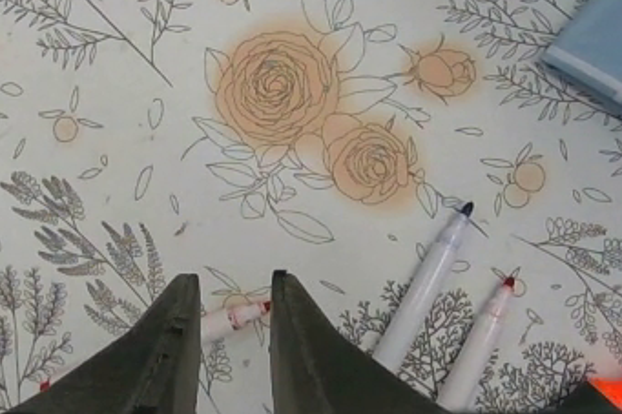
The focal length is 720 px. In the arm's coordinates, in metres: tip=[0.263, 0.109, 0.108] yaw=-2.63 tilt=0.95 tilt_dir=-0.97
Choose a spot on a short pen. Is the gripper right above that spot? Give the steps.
Short pen: at (238, 316)
Where the gripper would land: (273, 277)
Gap right in the picture ≈ -0.011 m
Gap up in the picture ≈ -0.013 m
Picture right, in the arm's axes = (cos(yaw), sin(yaw)) = (cos(-2.63), sin(-2.63)) = (-0.872, -0.490)
Picture up, in the arm's axes = (-sin(yaw), cos(yaw)) = (0.490, -0.872)
Move = gap right · picture right + gap up · picture up = -0.011 · (-0.872, -0.490) + (-0.013) · (0.490, -0.872) = (0.003, 0.017) m
Goal = tip + move = (0.263, 0.109) + (0.003, 0.017) = (0.266, 0.126) m
Distance to move = √(0.003² + 0.017²) = 0.017 m
Lined up (within 0.02 m)? 0.017 < 0.02, so yes
